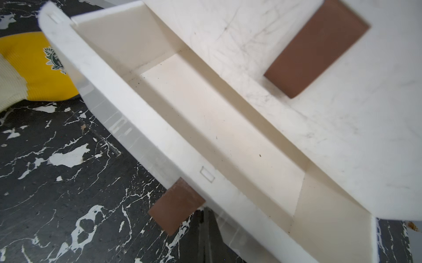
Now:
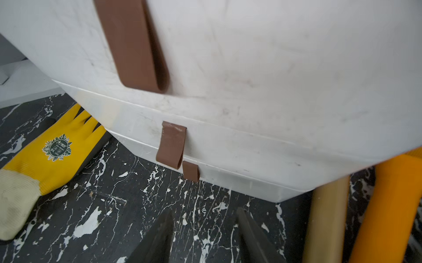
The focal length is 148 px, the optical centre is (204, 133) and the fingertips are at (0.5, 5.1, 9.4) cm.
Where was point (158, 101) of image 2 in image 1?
[256, 94]
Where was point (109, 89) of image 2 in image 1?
[212, 55]
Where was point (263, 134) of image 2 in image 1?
[320, 164]
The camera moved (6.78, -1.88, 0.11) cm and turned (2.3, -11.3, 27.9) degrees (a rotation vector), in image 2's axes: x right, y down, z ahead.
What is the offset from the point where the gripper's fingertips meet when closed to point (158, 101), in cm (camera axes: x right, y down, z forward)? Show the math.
Same point in image 1: (256, 94)
Lens distortion: small
Corrected for the turn = (256, 94) rotated by (-2.3, 11.3, -27.9) degrees = (264, 69)
Disparity in x = 264 - 158 = 106 px
Pixels from centre = 264 - 204 = 60 px
Depth = (focal length * move right - pixels from centre * move ahead) / disparity = (148 * 6.78 - 60 * 0.11) / 106 = (1003.44 - 6.6) / 106 = 996.84 / 106 = 9.4 cm
Right of the camera = (x - centre x) * depth / focal length = (158 - 204) * 9.4 / 148 = -2.9 cm
Down from the camera = (y - centre y) * depth / focal length = (101 - 133) * 9.4 / 148 = -2.0 cm
Offset = (right, down, depth) - fingertips = (-2.9, -2.0, 9.4) - (0.5, 5.1, 9.4) = (-3.4, -7.1, 0.0) cm
Between the fingers? no
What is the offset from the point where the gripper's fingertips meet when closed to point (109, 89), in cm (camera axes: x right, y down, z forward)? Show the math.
Same point in image 1: (212, 55)
Lens distortion: small
Corrected for the turn = (212, 55) rotated by (-2.3, 11.3, -27.9) degrees = (204, 60)
Disparity in x = 204 - 109 = 95 px
Pixels from centre = 204 - 204 = 0 px
Depth = (focal length * move right - pixels from centre * move ahead) / disparity = (148 * 6.78 - 0 * 0.11) / 95 = (1003.44 - 0) / 95 = 1003.44 / 95 = 10.6 cm
Right of the camera ~ -6.9 cm
Down from the camera ~ -2.9 cm
Offset = (right, down, depth) - fingertips = (-6.9, -2.9, 10.6) - (0.5, 5.1, 9.4) = (-7.4, -8.0, 1.2) cm
Between the fingers? no
